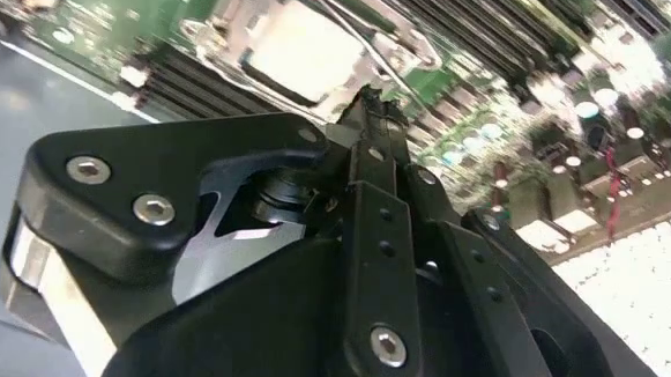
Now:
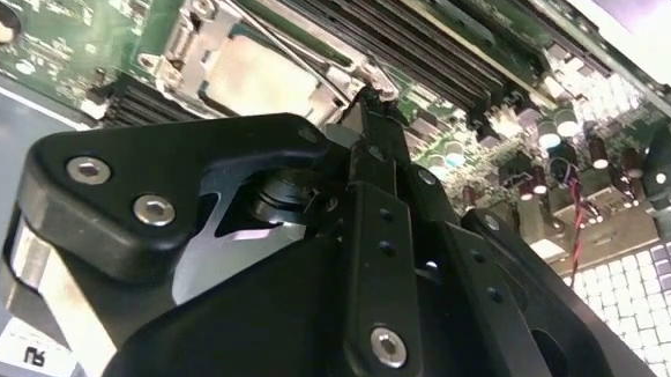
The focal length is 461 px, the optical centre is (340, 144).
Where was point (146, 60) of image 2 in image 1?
[188, 28]
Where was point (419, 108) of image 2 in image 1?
[459, 78]
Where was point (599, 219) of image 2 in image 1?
[629, 191]
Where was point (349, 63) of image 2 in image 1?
[394, 29]
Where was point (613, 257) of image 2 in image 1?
[647, 224]
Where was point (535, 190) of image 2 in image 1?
[568, 162]
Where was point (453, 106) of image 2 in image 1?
[493, 76]
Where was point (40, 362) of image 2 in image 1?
hidden
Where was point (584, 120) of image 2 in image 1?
[619, 92]
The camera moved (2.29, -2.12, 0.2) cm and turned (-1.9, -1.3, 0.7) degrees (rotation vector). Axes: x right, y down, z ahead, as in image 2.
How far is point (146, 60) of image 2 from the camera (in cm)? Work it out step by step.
In image 1: (188, 28)
Lens distortion: small
With the camera's turn undone = (188, 28) rotated by (1.9, 1.3, -0.7) degrees = (197, 14)
Disparity in x = 197 - 146 = 51 px
Pixels from centre = 197 - 340 = -143 px
Depth = (focal length · move right - pixels from centre · move ahead) / disparity = (461 · 2.29 - (-143) · 0.2) / 51 = (1055.69 - (-28.6)) / 51 = 1084.29 / 51 = 21.3 cm
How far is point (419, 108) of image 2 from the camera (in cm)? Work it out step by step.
In image 1: (459, 78)
Lens distortion: small
With the camera's turn undone = (459, 78) rotated by (1.9, 1.3, -0.7) degrees = (470, 60)
Disparity in x = 470 - 419 = 51 px
Pixels from centre = 470 - 340 = 130 px
Depth = (focal length · move right - pixels from centre · move ahead) / disparity = (461 · 2.29 - 130 · 0.2) / 51 = (1055.69 - 26) / 51 = 1029.69 / 51 = 20.2 cm
